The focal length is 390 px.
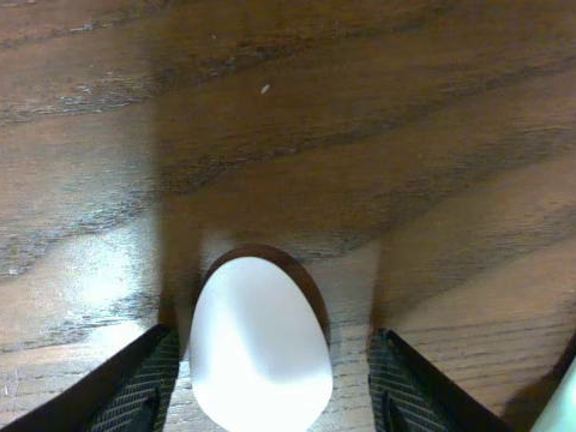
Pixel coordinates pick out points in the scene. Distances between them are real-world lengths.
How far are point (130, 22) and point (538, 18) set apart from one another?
7.4cm

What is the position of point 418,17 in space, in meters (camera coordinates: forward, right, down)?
(0.071, 0.024, -0.036)

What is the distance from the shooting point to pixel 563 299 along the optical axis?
97 millimetres

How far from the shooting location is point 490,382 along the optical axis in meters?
0.106

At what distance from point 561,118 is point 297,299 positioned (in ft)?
0.216

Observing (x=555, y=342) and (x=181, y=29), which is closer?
(x=181, y=29)

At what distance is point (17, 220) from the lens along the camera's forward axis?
8.1cm

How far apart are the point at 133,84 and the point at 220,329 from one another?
0.178ft

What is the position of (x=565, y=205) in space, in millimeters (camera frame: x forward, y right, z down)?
(87, 61, -2)

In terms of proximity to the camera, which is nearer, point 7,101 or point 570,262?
point 7,101

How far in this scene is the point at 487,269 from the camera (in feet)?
0.303

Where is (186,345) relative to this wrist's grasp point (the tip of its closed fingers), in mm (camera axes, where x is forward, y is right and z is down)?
(2, -21, -2)

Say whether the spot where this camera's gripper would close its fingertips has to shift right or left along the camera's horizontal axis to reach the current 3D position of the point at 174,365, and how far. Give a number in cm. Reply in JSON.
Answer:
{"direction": "left", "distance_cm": 2.5}

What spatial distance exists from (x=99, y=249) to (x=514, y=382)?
0.112 m

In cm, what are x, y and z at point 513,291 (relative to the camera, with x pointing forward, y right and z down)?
(9.5, 5.4, 1.8)

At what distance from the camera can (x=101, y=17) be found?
6.7 cm

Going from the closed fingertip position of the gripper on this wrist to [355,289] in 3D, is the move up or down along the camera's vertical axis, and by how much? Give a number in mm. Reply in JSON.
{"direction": "up", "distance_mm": 17}

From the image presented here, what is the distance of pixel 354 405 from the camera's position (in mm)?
107

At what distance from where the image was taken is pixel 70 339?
9.4 centimetres

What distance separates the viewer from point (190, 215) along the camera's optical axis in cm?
8.3

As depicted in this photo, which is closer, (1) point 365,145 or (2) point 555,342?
(1) point 365,145

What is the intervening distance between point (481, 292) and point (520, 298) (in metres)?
0.010

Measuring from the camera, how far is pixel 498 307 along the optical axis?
0.318ft

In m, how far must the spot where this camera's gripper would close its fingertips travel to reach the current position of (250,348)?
0.011

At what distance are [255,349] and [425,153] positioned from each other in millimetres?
56
